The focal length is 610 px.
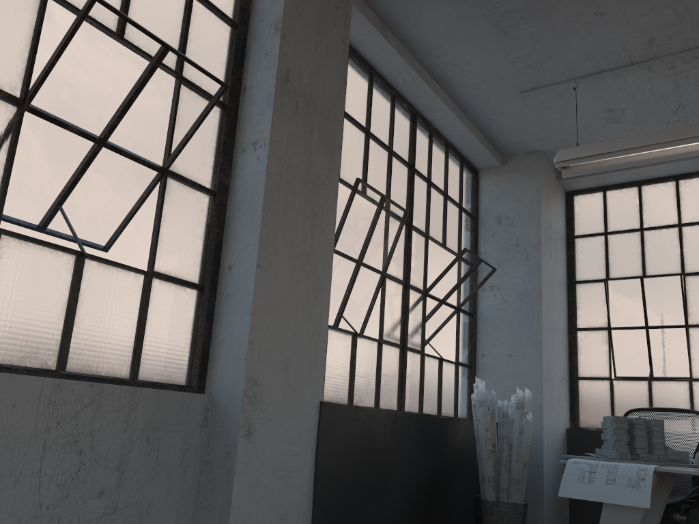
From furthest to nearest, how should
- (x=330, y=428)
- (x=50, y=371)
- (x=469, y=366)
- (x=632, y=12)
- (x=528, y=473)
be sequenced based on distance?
1. (x=469, y=366)
2. (x=528, y=473)
3. (x=632, y=12)
4. (x=330, y=428)
5. (x=50, y=371)

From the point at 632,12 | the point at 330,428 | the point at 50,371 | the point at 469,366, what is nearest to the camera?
the point at 50,371

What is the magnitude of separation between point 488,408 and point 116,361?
251cm

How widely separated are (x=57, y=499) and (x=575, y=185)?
204 inches

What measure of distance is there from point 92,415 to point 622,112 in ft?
14.1

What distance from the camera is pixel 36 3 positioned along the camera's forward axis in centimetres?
217

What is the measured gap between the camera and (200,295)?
8.86 ft

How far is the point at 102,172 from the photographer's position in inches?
95.8

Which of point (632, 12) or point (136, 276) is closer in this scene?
point (136, 276)

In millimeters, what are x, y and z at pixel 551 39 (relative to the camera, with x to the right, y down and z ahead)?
(1285, -1522, 3842)

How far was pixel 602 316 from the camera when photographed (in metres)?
5.52

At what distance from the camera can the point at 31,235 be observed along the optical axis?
13.1m

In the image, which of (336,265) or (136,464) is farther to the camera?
(336,265)

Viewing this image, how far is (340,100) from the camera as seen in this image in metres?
3.32

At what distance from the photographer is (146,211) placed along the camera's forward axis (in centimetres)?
1598

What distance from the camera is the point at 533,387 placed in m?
4.87

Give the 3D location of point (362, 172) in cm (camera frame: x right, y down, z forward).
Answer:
(8, -69, 394)

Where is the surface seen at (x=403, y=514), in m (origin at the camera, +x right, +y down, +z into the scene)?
(0.31, 1.36, 3.49)

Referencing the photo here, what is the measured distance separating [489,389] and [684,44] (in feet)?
9.43

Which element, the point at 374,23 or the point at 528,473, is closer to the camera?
the point at 374,23

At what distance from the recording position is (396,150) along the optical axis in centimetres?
436

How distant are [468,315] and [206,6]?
3.32 metres

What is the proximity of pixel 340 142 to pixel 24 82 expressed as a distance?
160cm
